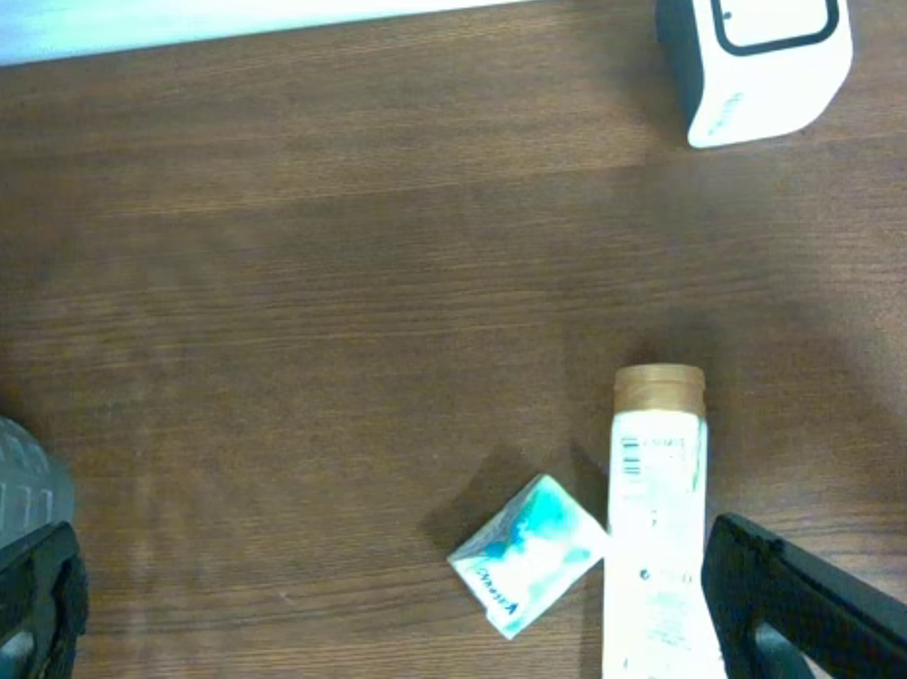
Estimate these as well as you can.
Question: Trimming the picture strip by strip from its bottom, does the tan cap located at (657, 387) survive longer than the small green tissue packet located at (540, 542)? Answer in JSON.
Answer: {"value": "yes"}

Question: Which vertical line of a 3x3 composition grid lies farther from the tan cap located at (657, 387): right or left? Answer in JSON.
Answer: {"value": "left"}

